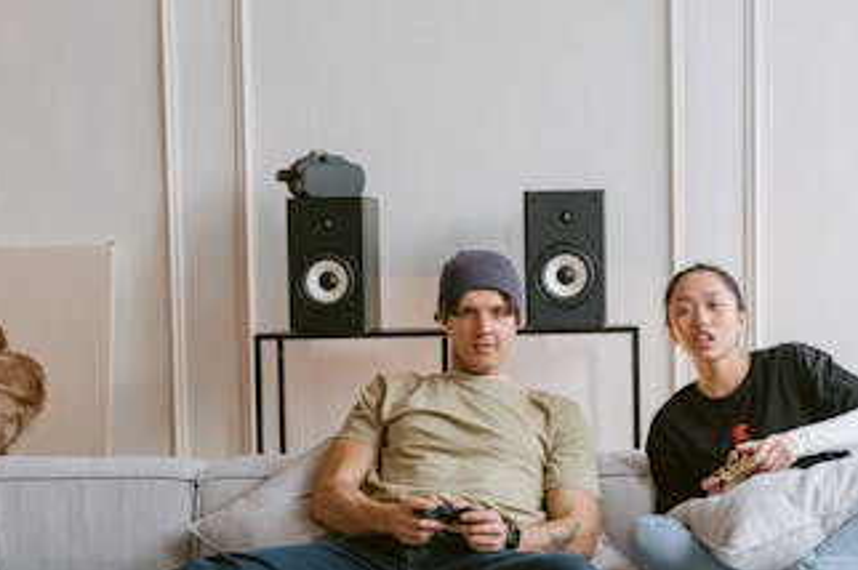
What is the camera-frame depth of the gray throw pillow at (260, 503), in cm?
345.3
